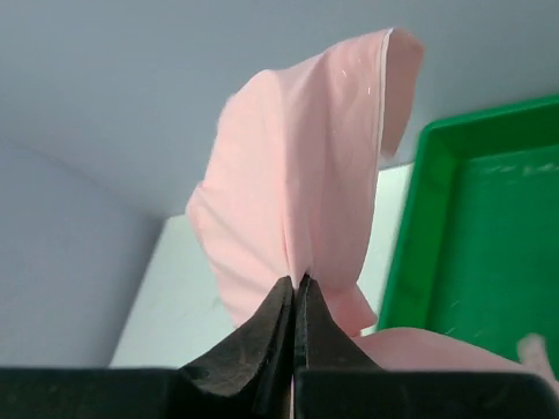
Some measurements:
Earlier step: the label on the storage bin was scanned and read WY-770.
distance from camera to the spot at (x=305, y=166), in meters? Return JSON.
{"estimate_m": 0.15}
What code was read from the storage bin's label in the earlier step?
WY-770
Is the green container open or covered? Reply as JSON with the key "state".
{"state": "open"}
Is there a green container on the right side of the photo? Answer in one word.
Yes
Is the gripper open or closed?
Closed, pinching pink fabric
